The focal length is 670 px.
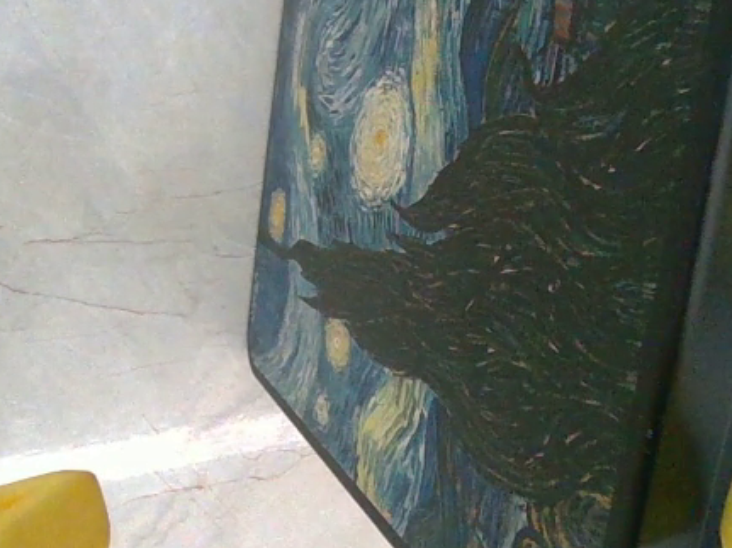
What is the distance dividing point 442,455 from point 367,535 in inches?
7.07

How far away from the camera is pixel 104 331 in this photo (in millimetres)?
231

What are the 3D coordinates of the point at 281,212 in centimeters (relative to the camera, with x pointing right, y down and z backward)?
(-2.7, -2.0, -22.0)

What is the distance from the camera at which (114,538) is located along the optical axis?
0.816 feet

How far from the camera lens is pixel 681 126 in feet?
0.266

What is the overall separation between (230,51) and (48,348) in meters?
0.115

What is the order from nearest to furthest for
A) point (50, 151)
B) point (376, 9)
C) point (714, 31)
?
point (714, 31)
point (376, 9)
point (50, 151)

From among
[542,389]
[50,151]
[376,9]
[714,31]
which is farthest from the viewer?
[50,151]

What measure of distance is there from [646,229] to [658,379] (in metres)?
0.020

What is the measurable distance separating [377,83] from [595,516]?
0.107 metres

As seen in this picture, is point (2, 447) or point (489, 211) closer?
point (489, 211)

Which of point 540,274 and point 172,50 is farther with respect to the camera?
point 172,50

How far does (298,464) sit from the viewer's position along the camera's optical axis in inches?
10.71

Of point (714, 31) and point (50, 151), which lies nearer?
point (714, 31)

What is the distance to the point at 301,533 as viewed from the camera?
0.281 meters

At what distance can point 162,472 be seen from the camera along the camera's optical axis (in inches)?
9.85

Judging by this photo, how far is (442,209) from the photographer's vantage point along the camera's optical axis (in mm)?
134

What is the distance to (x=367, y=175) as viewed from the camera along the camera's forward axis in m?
0.164

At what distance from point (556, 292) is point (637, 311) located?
0.017m

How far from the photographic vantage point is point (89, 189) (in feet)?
0.716

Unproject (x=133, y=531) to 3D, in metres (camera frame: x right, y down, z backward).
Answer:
(-0.085, 0.094, -0.251)

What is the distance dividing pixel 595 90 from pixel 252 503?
222 mm

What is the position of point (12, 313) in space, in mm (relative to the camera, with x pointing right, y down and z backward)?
(-112, 12, -218)
